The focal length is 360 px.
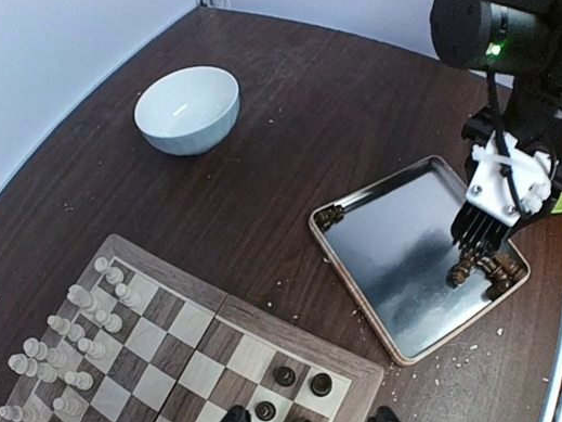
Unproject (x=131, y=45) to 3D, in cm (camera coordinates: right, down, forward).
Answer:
(-27.6, -30.5, 58.9)

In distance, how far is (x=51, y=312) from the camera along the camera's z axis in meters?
0.324

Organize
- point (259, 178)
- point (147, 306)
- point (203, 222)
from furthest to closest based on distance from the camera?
point (259, 178) → point (203, 222) → point (147, 306)

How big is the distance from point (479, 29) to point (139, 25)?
61.4 centimetres

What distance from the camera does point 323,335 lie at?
0.298m

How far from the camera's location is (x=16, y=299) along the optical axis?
334mm

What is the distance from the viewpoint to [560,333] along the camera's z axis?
0.271 meters

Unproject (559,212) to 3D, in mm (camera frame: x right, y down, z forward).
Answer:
(316, -4, 332)

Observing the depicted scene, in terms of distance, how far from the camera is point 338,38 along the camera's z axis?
0.545m

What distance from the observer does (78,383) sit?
9.85 inches

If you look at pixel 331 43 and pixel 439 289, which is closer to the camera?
pixel 439 289

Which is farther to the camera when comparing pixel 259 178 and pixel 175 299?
pixel 259 178

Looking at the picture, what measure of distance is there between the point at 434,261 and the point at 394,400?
0.136 metres

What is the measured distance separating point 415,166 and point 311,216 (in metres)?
0.135

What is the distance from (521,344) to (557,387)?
0.195ft

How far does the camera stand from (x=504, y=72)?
0.176 metres

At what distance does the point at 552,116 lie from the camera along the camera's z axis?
190mm

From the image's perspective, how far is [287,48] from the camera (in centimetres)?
53.4

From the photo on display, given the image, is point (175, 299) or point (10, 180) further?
point (10, 180)

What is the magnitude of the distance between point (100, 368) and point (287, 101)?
374 millimetres

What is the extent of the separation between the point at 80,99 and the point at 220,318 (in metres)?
0.461

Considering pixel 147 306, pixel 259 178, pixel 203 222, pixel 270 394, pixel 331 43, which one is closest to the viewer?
pixel 270 394

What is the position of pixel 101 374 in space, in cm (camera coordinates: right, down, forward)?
(-15.6, 13.5, 26.4)
